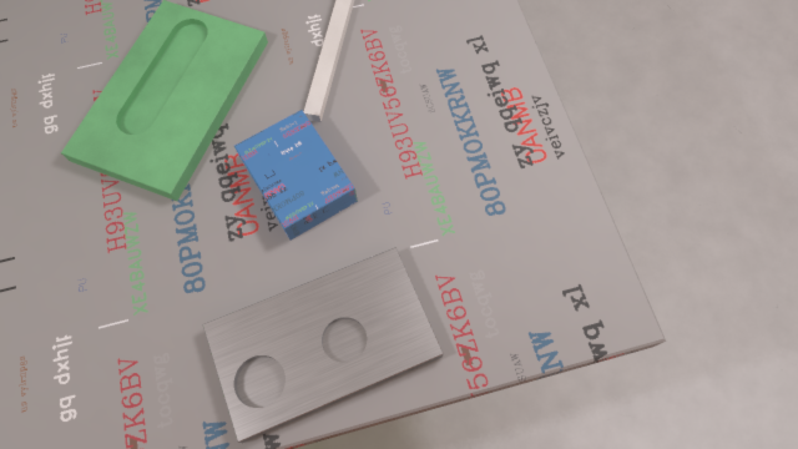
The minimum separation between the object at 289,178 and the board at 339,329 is 4.4 cm.
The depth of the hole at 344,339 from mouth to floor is 0.6 cm.
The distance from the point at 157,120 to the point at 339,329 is 24.8 cm.
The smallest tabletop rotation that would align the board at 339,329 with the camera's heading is 69°.
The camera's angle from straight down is 22°.
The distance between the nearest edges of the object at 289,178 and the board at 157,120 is 3.4 cm.
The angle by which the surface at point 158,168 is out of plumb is 90°.
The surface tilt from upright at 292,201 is 90°.
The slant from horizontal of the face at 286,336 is 0°.
